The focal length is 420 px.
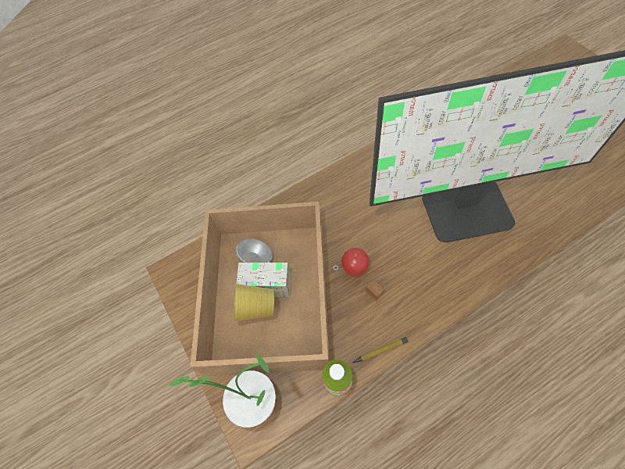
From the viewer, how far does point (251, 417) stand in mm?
863

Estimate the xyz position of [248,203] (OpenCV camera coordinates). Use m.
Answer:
(-0.326, -0.156, 2.099)

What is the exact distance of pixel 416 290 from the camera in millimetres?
1070

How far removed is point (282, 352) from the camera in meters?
1.018

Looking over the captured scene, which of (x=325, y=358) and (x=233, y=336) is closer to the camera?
(x=325, y=358)

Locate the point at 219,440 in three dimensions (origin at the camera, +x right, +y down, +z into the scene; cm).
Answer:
(-35.9, 79.2, 159.6)

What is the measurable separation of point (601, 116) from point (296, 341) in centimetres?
85.2

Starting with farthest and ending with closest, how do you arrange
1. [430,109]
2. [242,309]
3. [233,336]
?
1. [233,336]
2. [242,309]
3. [430,109]

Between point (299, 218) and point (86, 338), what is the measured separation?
1289mm

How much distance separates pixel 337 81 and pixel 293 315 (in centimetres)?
179.8

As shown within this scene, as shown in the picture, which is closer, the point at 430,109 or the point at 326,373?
the point at 430,109

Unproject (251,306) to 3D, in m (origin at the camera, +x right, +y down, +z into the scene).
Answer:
(-0.142, 0.168, 0.964)

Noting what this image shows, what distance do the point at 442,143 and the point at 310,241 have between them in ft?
1.477

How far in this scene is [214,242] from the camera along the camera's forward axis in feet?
3.657

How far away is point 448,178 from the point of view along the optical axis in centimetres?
99.6

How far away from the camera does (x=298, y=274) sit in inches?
43.76

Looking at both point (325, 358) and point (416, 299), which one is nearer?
point (325, 358)

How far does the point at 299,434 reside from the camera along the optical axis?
1586 millimetres

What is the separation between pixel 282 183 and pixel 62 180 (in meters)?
1.209

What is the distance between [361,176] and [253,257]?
40.7 cm

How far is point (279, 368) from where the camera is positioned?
0.958 meters

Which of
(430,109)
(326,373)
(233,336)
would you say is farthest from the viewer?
(233,336)

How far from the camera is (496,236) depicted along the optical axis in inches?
44.30
